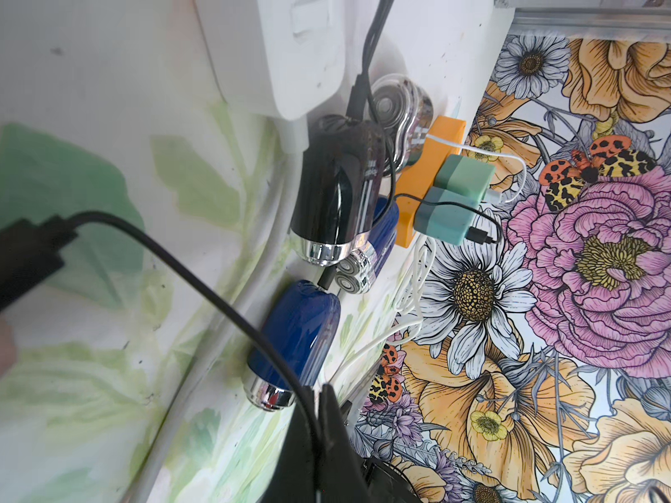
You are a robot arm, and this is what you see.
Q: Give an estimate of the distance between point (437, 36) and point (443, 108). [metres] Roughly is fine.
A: 0.11 meters
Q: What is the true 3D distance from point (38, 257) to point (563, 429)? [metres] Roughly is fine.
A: 0.79 meters
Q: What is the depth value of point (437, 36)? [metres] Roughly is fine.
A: 0.24 meters
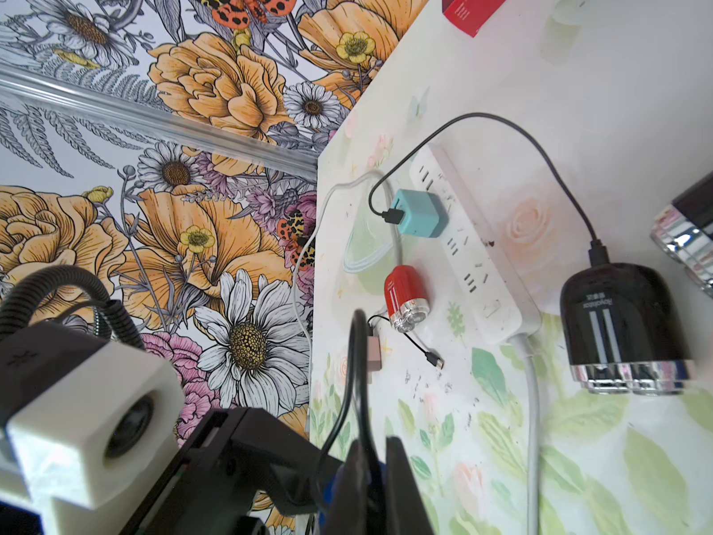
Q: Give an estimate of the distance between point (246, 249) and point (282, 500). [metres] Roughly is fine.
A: 0.64 meters
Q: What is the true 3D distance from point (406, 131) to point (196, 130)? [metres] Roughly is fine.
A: 0.54 meters
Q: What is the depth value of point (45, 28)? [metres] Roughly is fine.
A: 0.52 meters
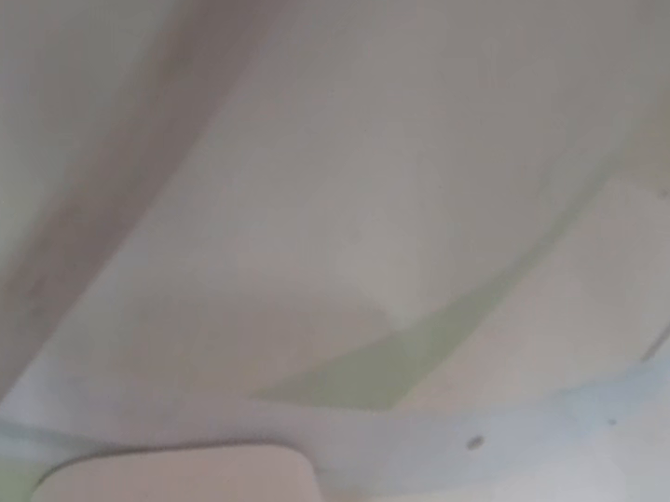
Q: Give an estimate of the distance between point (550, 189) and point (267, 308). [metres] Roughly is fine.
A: 0.03 meters
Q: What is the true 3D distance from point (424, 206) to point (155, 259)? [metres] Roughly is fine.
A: 0.03 meters
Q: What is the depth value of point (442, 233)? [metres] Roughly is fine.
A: 0.08 meters
